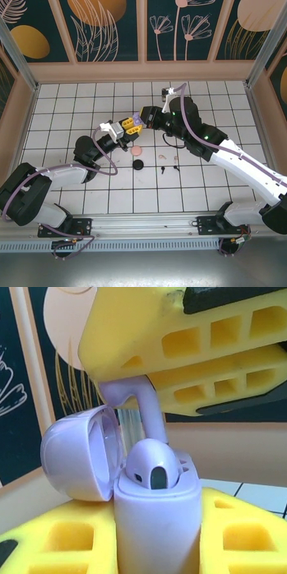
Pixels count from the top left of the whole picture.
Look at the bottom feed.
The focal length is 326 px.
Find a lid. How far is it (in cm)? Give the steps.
Pixel: (77, 464)
Edges: (81, 412), (81, 499)
Span in the image = 499 - 412 = 87 px
True span ≈ 2.0 cm
Distance = focal length * true span / span in the image = 326 * 2.0 / 87 = 7.5 cm
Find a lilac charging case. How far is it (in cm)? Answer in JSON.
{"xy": [156, 516], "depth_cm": 6.4}
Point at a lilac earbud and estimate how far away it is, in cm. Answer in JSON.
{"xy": [151, 410], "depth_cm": 8.8}
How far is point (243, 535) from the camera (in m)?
0.070
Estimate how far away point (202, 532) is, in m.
0.066
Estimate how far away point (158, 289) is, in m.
0.076
